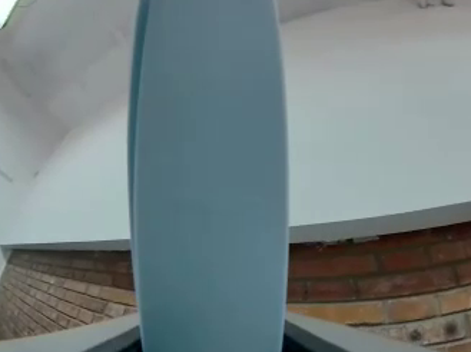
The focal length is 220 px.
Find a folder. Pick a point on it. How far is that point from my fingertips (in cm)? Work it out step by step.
Where the fingertips would meet: at (207, 307), depth ≈ 10.7 cm
Folder: at (206, 229), depth ≈ 6.6 cm
Forward = object depth - fingertip depth = 6.6 - 10.7 = -4.1 cm
Right of the fingertips ≈ 0.3 cm
Down from the fingertips ≈ -4.6 cm
Straight-line distance = √(forward² + right² + down²) = √((-4.1)² + 0.3² + (-4.6)²) = 6.2 cm
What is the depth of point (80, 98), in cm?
190.7
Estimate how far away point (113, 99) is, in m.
1.869
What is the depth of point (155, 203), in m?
0.065
